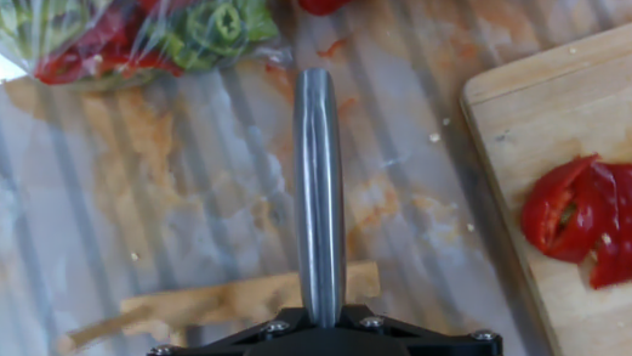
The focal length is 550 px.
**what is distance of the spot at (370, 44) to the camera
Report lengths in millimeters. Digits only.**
362

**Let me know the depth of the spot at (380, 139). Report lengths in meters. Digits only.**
0.355

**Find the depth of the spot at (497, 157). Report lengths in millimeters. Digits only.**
331

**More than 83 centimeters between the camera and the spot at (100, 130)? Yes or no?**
no

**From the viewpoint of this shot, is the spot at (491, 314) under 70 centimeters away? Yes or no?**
yes

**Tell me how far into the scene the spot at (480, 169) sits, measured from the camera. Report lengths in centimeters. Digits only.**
34.8

